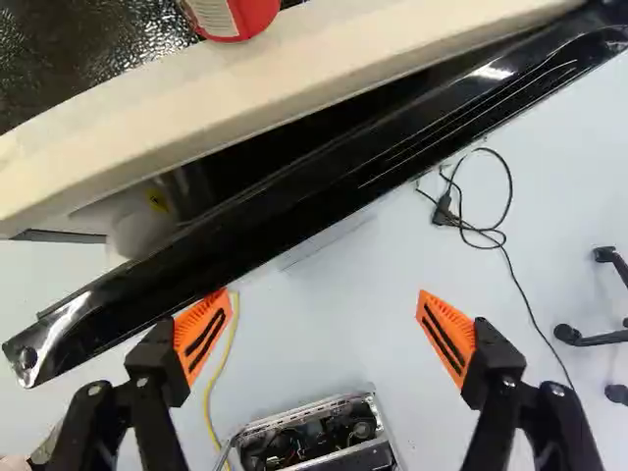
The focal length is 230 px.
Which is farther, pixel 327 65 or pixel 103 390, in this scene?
pixel 327 65

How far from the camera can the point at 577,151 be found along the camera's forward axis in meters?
0.967

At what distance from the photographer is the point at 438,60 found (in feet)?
0.502

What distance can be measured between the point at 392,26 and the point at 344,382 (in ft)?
3.347

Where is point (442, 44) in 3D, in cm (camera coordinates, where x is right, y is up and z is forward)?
(7.4, 12.4, 14.2)

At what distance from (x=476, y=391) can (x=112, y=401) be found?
0.167m

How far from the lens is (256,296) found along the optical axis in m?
0.908

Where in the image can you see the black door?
[276, 211]

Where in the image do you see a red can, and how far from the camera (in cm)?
(246, 13), 11.6 cm

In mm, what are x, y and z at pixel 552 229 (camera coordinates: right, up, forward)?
(957, 67, 956)

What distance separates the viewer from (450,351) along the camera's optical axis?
0.133 m

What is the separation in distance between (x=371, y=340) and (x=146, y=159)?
3.082ft

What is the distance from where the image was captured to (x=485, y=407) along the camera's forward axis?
0.093 metres

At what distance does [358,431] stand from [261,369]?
405mm

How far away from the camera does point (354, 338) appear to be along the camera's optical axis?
3.017ft

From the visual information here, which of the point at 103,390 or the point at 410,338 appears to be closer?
the point at 103,390

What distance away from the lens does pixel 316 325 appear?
916 mm

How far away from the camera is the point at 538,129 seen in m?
0.968

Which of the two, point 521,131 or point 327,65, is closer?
point 327,65
